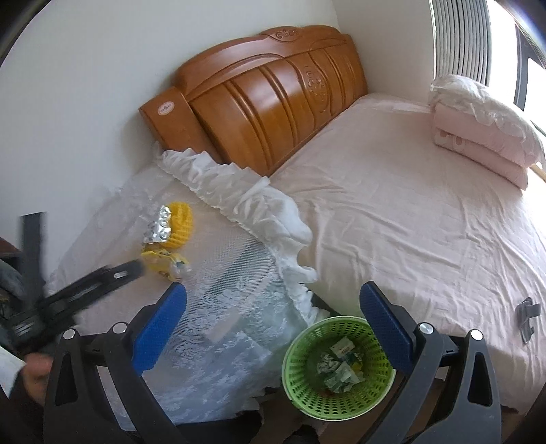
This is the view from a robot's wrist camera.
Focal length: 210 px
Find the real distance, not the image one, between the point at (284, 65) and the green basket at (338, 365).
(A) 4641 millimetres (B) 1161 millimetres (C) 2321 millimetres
B
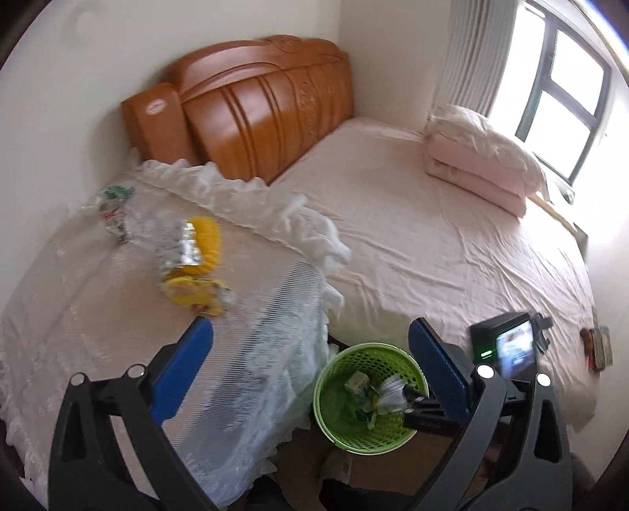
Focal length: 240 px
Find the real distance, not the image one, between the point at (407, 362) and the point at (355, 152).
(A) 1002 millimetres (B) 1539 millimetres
A
